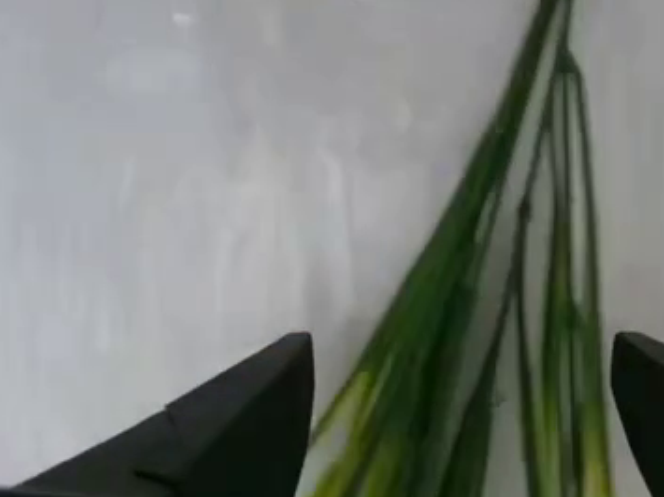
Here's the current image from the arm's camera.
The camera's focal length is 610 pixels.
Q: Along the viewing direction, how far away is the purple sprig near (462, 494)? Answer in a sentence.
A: The camera is 5.6 inches from the purple sprig near (462, 494).
